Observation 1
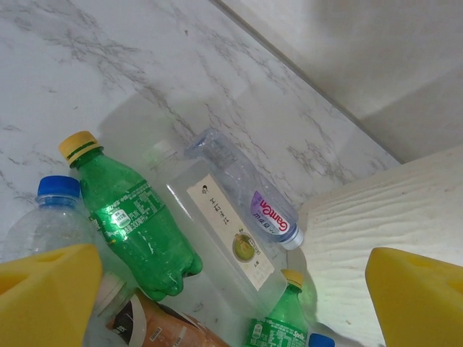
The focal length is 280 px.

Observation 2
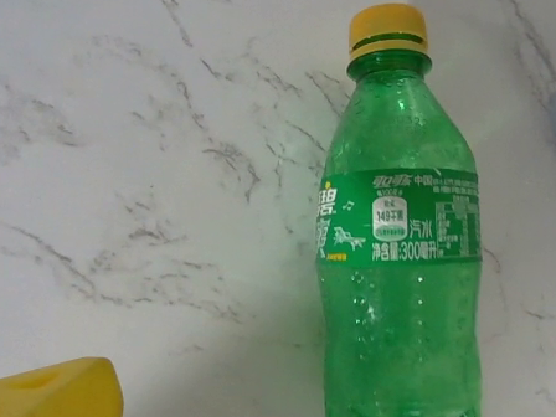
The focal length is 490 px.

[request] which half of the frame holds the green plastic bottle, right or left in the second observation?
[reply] Right.
